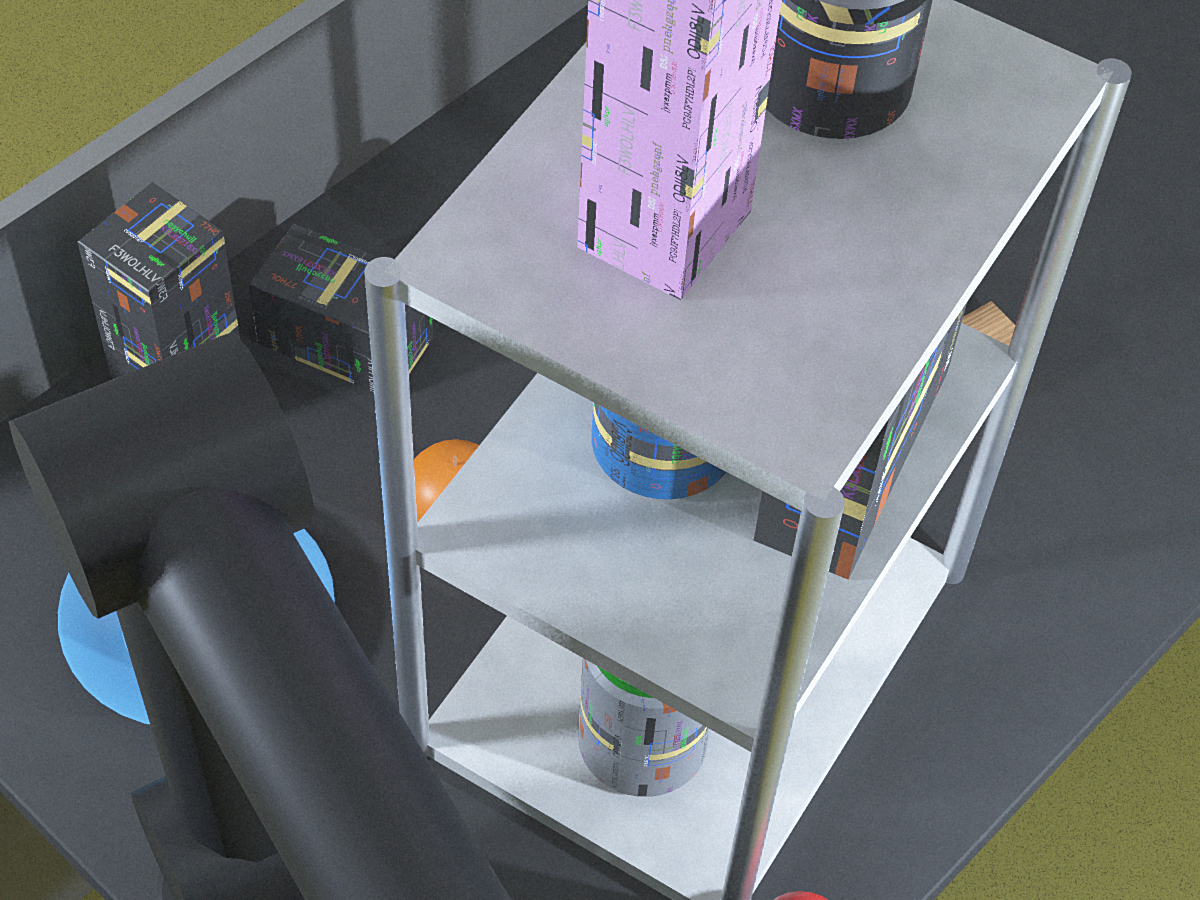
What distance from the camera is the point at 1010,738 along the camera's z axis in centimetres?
155.5

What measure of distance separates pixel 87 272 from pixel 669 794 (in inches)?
21.49

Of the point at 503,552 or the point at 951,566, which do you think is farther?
the point at 951,566

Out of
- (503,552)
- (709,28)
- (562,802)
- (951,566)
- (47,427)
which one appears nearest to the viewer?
(709,28)

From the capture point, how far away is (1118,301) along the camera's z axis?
5.848ft

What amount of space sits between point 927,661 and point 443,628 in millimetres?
349

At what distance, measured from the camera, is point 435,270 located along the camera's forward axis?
1.102 metres

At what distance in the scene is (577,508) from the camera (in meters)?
1.328

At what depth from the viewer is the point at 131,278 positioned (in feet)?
4.953

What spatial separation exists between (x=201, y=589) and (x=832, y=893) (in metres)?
0.628

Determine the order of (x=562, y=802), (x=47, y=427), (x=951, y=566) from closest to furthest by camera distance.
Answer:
1. (x=47, y=427)
2. (x=562, y=802)
3. (x=951, y=566)

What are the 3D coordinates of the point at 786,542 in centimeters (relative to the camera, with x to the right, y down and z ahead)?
(11.0, 5.5, 130.4)

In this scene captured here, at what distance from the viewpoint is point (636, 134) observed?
3.352 ft

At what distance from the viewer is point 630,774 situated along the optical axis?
146.8cm

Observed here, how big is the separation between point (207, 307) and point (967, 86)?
624 millimetres

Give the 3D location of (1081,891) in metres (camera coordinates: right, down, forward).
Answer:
(0.509, 0.466, 2.331)

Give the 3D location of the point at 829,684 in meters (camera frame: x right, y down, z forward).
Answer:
(0.162, 0.165, 1.554)

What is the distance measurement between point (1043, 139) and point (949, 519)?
21.10 inches

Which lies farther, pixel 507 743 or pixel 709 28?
pixel 507 743

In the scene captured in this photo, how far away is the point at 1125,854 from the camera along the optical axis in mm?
2357

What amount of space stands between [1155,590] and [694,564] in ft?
1.571

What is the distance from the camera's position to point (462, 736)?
1.520 meters
